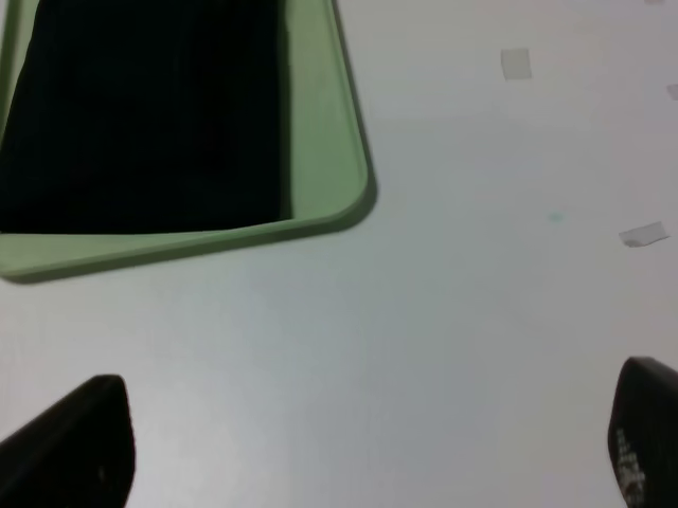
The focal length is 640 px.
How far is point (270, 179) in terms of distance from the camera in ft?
1.382

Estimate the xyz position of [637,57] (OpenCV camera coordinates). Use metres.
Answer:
(0.207, -0.133, 0.450)

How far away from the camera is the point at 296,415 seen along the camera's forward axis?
0.354m

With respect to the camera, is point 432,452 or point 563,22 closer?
point 432,452

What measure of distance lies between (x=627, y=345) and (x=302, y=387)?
0.592 feet

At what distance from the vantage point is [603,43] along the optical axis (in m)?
0.458

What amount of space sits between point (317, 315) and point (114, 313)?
0.407ft

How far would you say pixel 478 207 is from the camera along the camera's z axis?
0.407 metres

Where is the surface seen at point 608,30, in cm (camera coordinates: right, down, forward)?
(19.2, -15.7, 46.3)

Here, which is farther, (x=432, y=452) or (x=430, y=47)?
(x=430, y=47)

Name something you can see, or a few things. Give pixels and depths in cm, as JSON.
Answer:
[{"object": "tray", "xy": [328, 160], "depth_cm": 42.5}]

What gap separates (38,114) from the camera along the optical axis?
0.443 meters

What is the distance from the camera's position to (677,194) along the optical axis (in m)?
0.399

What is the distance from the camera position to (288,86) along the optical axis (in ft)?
1.499

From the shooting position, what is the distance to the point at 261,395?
1.185 feet

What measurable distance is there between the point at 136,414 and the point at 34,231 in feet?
0.483

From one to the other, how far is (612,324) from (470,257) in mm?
86
